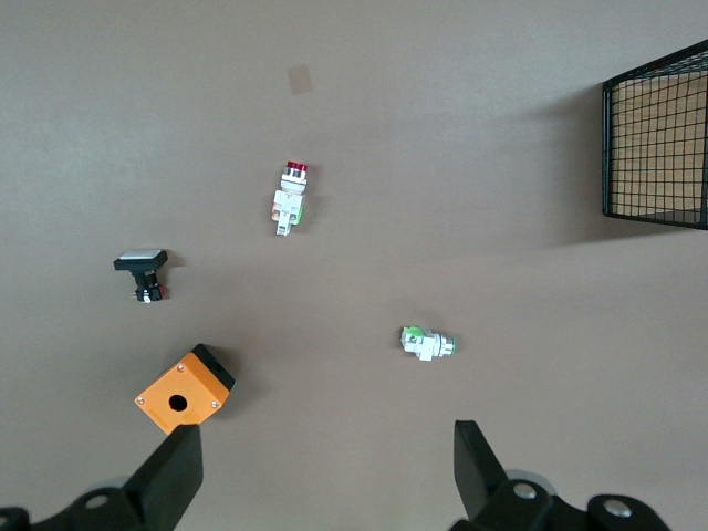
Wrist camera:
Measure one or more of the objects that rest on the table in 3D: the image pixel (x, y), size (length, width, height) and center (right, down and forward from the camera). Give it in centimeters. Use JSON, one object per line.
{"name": "white cylindrical connector", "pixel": [426, 343], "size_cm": [6.8, 2.9, 4.0], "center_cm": [9.1, 9.3, 52.7]}

